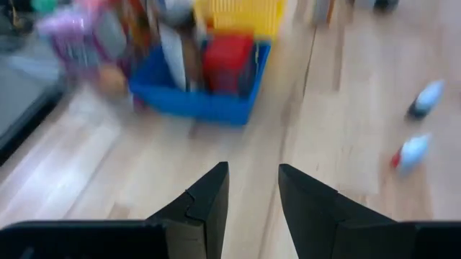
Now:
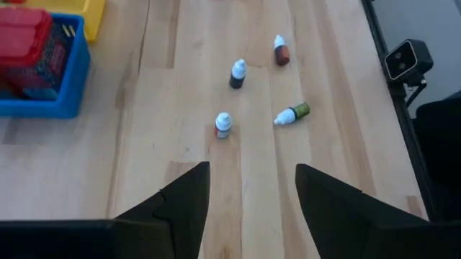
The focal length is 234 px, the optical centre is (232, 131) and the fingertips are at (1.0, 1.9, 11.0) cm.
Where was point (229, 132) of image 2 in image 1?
[416, 163]
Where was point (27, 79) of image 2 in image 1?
[225, 83]
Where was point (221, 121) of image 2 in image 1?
[414, 147]
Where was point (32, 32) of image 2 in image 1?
[242, 49]
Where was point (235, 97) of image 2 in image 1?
[415, 129]
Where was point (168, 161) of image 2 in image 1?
[337, 183]
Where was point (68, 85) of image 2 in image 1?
[256, 91]
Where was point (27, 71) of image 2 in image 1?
[231, 75]
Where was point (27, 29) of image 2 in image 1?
[237, 47]
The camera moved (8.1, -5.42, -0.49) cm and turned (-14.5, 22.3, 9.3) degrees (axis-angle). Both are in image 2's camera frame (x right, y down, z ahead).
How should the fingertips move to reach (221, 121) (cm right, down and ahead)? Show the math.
Same point in image 1: (414, 147)
Lens distortion: small
Without the rotation = (414, 147) rotated by (14.5, -22.3, -9.3) degrees = (296, 71)
Shift in x = 296 − 221 = 75 px
Pixels from centre = 296 − 232 = 64 px
Depth = (focal length × move right − pixels from centre × move ahead) / shift = (234 × 8.1 − 64 × (-0.49)) / 75 = (1895.4 − (-31.36)) / 75 = 1926.76 / 75 = 25.7 cm
Right of the camera = (x − centre x) × depth / focal length = (221 − 232) × 25.7 / 234 = -1.2 cm
Down from the camera = (y − centre y) × depth / focal length = (121 − 131) × 25.7 / 234 = -1.1 cm
From the fingertips = (right, down, depth) − fingertips = (-1.2, -1.1, 25.7) − (1.0, 1.9, 11.0) = (-2.2, -3.0, 14.7) cm
Between the fingers? no
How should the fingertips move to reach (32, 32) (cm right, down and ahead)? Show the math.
Same point in image 1: (242, 49)
Lens distortion: small
Without the rotation = (242, 49) rotated by (14.5, -22.3, -9.3) degrees = (119, -29)
Shift in x = 119 − 32 = 87 px
Pixels from centre = 119 − 232 = -113 px
Depth = (focal length × move right − pixels from centre × move ahead) / shift = (234 × 8.1 − (-113) × (-0.49)) / 87 = (1895.4 − 55.37) / 87 = 1840.03 / 87 = 21.1 cm
Right of the camera ≈ -18.2 cm
Down from the camera ≈ -9.0 cm
From the fingertips = (right, down, depth) − fingertips = (-18.2, -9.0, 21.1) − (1.0, 1.9, 11.0) = (-19.2, -10.9, 10.1) cm
Between the fingers? no
